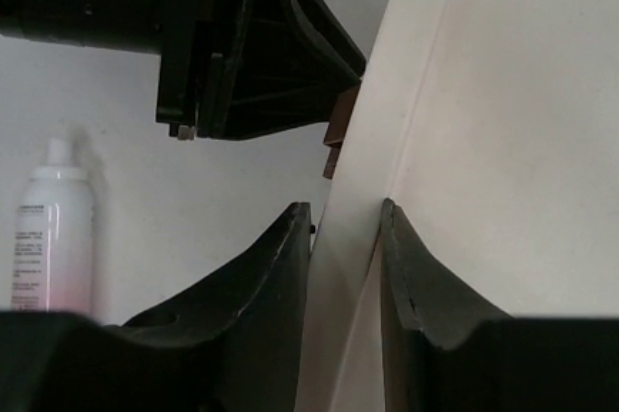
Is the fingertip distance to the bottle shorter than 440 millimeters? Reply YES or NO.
YES
